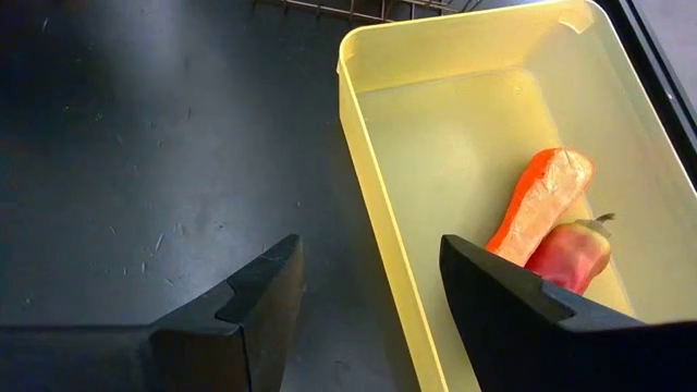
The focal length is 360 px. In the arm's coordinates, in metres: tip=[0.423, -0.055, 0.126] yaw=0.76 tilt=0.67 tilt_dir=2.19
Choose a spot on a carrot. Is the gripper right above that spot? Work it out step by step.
Carrot: at (543, 198)
Where the gripper would land: (341, 279)
Gap right in the image ≈ 0.130 m
Gap up in the image ≈ 0.051 m
Image right, in the arm's axes = (cos(yaw), sin(yaw)) = (cos(0.76), sin(0.76)) = (0.725, 0.689)
Image up, in the arm's axes = (-sin(yaw), cos(yaw)) = (-0.689, 0.725)
Move = gap right * image right + gap up * image up = 0.130 * (0.725, 0.689) + 0.051 * (-0.689, 0.725) = (0.059, 0.127) m
New position = tip + move = (0.423, -0.055) + (0.059, 0.127) = (0.482, 0.072) m
Length of the move = sqrt(0.059^2 + 0.127^2) = 0.140 m
Lined up (within 0.02 m)? 0.140 >= 0.02, so no
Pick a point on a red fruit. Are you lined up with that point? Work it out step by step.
Red fruit: at (572, 253)
Where the gripper would land: (341, 279)
Gap right in the image ≈ 0.144 m
Gap up in the image ≈ 0.015 m
Image right, in the arm's axes = (cos(yaw), sin(yaw)) = (cos(0.76), sin(0.76)) = (0.725, 0.689)
Image up, in the arm's axes = (-sin(yaw), cos(yaw)) = (-0.689, 0.725)
Move = gap right * image right + gap up * image up = 0.144 * (0.725, 0.689) + 0.015 * (-0.689, 0.725) = (0.094, 0.110) m
New position = tip + move = (0.423, -0.055) + (0.094, 0.110) = (0.517, 0.055) m
Length of the move = sqrt(0.094^2 + 0.110^2) = 0.145 m
Lined up (within 0.02 m)? 0.145 >= 0.02, so no
